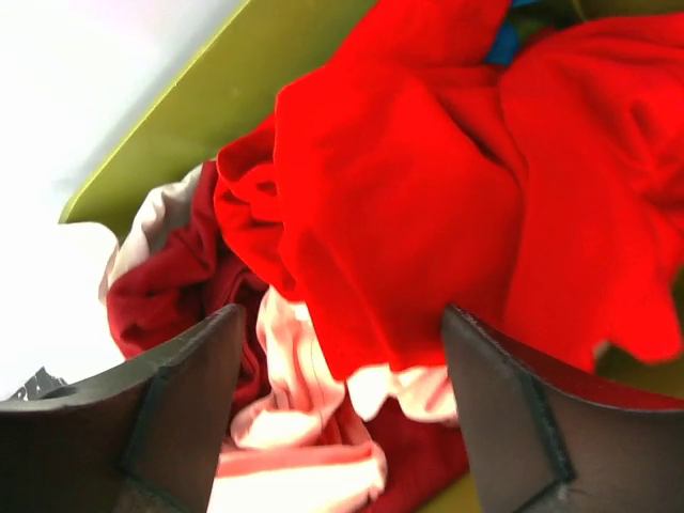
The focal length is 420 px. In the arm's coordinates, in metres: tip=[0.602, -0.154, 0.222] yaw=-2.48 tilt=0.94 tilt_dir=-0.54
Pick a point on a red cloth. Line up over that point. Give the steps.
Red cloth: pixel (417, 179)
Spot straight below the gripper: (349, 313)
Error right in the image ≈ 0.025 m
Error up in the image ≈ 0.048 m
Image right, in the arm's axes = (cos(yaw), sin(yaw)) = (cos(-2.48), sin(-2.48)) = (-0.789, -0.614)
Image up, in the arm's axes = (-sin(yaw), cos(yaw)) = (0.614, -0.789)
Move = error right * image right + error up * image up = 0.025 * (-0.789, -0.614) + 0.048 * (0.614, -0.789) = (0.010, -0.053) m
New position = tip + move = (0.602, -0.154) + (0.010, -0.053) = (0.612, -0.207) m
Distance to move = sqrt(0.010^2 + (-0.053)^2) = 0.054 m
Lined up before the move (within 0.02 m)? 0.054 >= 0.02, so no
